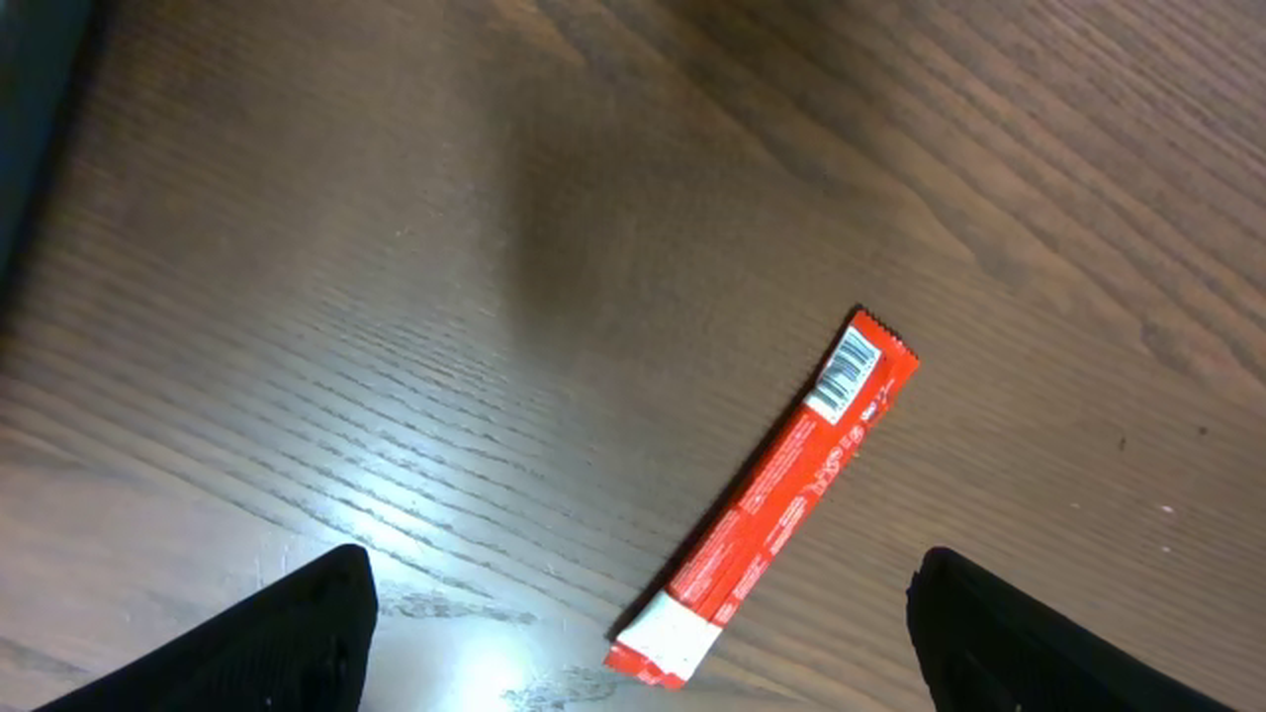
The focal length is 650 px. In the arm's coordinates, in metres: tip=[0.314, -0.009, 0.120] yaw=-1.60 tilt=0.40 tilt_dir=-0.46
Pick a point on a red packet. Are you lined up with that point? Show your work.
Red packet: pixel (661, 645)
Spot straight below the gripper: (568, 419)
Gap right in the picture ≈ 0.032 m
Gap up in the picture ≈ -0.082 m
Picture right, in the arm's axes = (cos(yaw), sin(yaw)) = (cos(-1.60), sin(-1.60)) = (-0.029, -1.000)
Picture up, in the arm's axes = (-sin(yaw), cos(yaw)) = (1.000, -0.029)
Move = gap right * picture right + gap up * picture up = 0.032 * (-0.029, -1.000) + (-0.082) * (1.000, -0.029) = (-0.083, -0.030) m
Target = tip + move = (0.314, -0.009) + (-0.083, -0.030) = (0.231, -0.039) m
Distance to move = sqrt((-0.083)^2 + (-0.030)^2) = 0.088 m
Lined up (within 0.02 m)? 0.088 >= 0.02, so no
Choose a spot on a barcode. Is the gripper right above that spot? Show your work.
Barcode: pixel (851, 366)
Spot straight below the gripper: (568, 419)
Gap right in the picture ≈ 0.101 m
Gap up in the picture ≈ 0.018 m
Picture right, in the arm's axes = (cos(yaw), sin(yaw)) = (cos(-1.60), sin(-1.60)) = (-0.029, -1.000)
Picture up, in the arm's axes = (-sin(yaw), cos(yaw)) = (1.000, -0.029)
Move = gap right * picture right + gap up * picture up = 0.101 * (-0.029, -1.000) + 0.018 * (1.000, -0.029) = (0.015, -0.102) m
Target = tip + move = (0.314, -0.009) + (0.015, -0.102) = (0.329, -0.111) m
Distance to move = sqrt(0.015^2 + (-0.102)^2) = 0.103 m
Lined up (within 0.02 m)? 0.103 >= 0.02, so no
